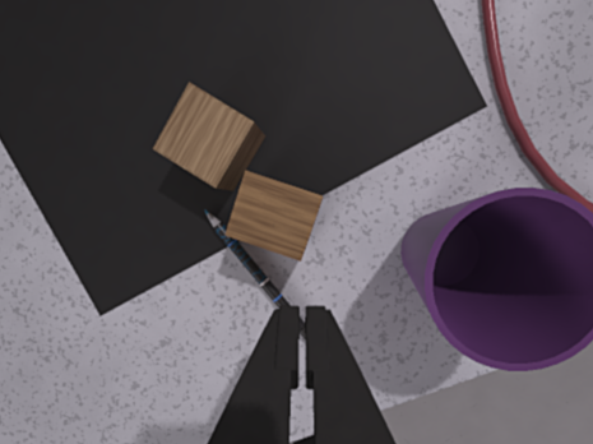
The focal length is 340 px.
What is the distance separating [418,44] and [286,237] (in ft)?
0.47

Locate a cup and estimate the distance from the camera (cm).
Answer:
(514, 276), 17.4 cm

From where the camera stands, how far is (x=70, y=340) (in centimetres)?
23.5

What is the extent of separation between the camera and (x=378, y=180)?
0.21m

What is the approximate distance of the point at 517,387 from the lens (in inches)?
24.75

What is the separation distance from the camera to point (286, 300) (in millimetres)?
217

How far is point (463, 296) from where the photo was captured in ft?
0.63

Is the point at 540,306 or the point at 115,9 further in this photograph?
the point at 115,9

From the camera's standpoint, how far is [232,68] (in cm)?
21.7

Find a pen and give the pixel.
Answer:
[251,267]

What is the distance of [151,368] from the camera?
232 mm

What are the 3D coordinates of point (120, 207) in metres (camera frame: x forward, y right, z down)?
(0.227, -0.116, -0.009)

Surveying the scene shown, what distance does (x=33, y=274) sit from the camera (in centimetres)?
23.5

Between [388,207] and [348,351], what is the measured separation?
0.404ft

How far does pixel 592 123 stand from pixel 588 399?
1.845 ft

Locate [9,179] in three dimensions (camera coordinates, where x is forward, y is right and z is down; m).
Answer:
(0.233, -0.193, -0.028)

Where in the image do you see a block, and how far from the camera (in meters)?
(209, 139), 0.180 meters

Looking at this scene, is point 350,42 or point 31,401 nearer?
point 350,42

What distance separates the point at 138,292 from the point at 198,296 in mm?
41

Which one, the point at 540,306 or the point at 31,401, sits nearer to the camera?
the point at 540,306
